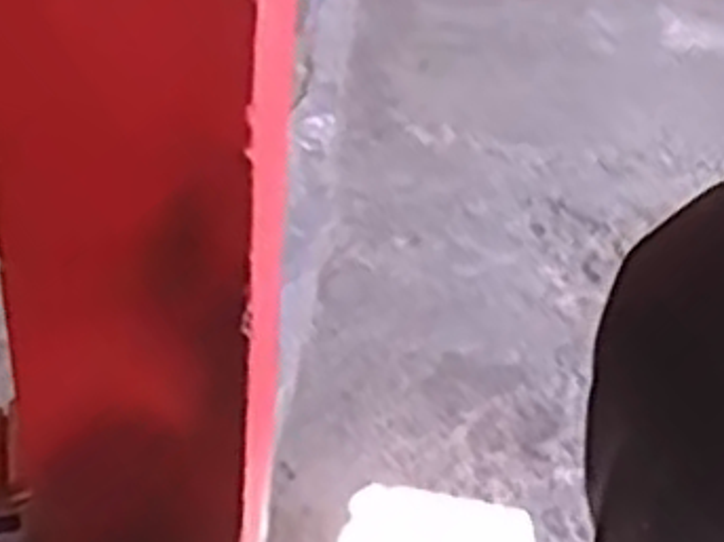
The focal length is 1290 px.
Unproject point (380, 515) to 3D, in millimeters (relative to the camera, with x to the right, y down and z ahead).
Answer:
(28, 365, 1914)

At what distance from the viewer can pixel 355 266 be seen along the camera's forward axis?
2429mm

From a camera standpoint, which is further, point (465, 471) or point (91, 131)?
point (465, 471)

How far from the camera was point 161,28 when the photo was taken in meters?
1.15

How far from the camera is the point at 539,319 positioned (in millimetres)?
2289

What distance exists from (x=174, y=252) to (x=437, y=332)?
1.01 meters

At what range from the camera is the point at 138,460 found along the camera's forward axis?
4.909 ft

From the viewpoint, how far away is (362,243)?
2468 millimetres

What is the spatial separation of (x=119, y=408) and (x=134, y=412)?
0.70 inches

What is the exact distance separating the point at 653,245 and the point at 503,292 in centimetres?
122.1

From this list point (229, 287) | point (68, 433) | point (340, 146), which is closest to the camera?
point (229, 287)

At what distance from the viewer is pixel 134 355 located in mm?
1392

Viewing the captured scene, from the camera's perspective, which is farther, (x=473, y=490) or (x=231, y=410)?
(x=473, y=490)

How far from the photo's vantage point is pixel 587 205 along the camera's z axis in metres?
2.66

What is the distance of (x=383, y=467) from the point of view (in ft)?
6.54

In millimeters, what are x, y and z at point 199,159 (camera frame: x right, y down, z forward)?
(-153, -105, 1223)

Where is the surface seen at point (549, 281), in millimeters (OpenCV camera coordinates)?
(344, 20, 2395)

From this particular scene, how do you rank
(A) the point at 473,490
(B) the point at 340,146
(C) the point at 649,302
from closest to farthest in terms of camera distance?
1. (C) the point at 649,302
2. (A) the point at 473,490
3. (B) the point at 340,146

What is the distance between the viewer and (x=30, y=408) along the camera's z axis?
4.803ft

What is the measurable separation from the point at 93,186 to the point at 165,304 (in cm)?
16.0

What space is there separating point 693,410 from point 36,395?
73.5 centimetres

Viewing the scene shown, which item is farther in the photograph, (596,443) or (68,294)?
(68,294)

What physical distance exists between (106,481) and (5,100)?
52.0cm
